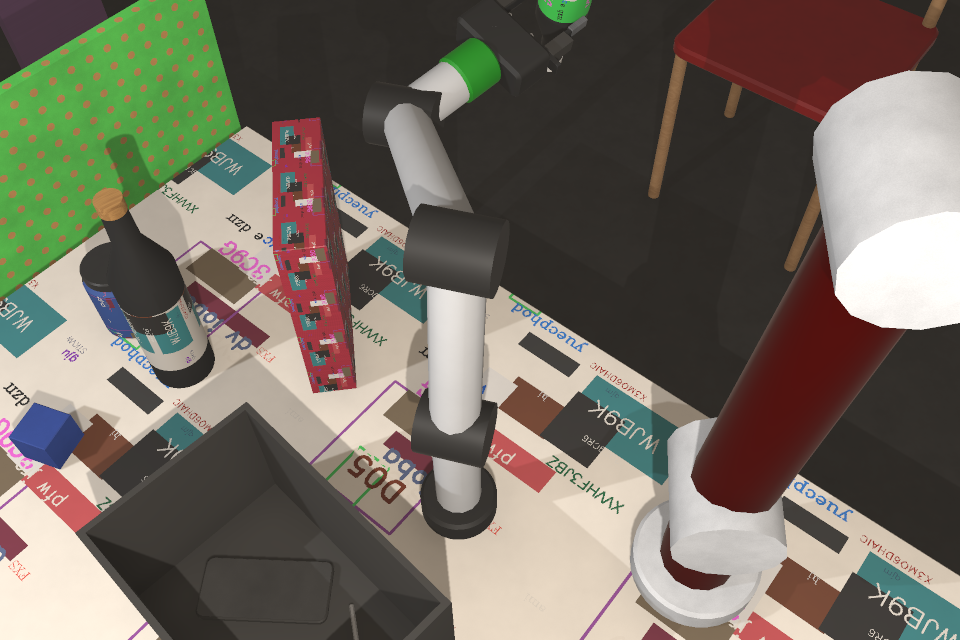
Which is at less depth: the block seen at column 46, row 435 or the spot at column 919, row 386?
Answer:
the block seen at column 46, row 435
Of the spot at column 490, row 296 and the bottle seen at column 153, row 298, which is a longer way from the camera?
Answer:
the bottle seen at column 153, row 298
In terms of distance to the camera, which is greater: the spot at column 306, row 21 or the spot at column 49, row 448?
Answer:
the spot at column 306, row 21
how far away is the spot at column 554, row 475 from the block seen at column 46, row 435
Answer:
58.8 centimetres
